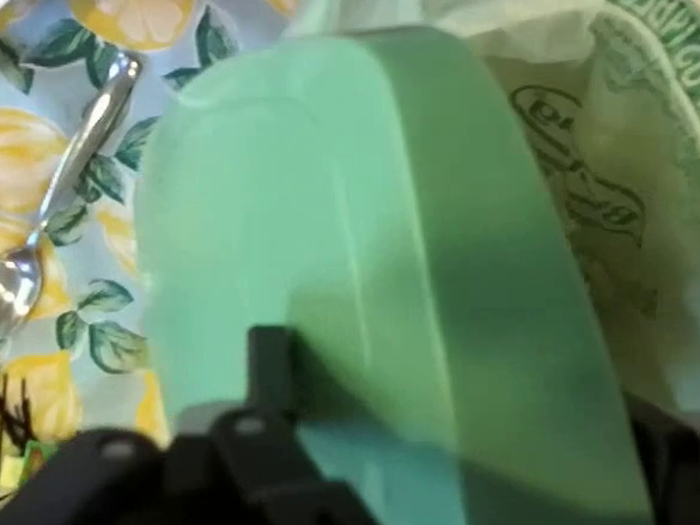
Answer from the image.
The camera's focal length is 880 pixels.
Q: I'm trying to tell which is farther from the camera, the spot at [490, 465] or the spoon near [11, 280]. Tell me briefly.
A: I'd go with the spoon near [11, 280].
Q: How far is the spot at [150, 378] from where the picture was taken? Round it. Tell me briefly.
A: Somewhere near 56 centimetres.
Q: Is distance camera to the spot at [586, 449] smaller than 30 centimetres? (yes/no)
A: yes
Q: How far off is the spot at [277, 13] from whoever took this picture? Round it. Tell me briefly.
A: I'd estimate 50 centimetres.
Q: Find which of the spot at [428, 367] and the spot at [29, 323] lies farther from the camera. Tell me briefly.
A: The spot at [29, 323] is more distant.
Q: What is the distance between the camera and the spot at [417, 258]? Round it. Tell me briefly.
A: Looks like 13 centimetres.
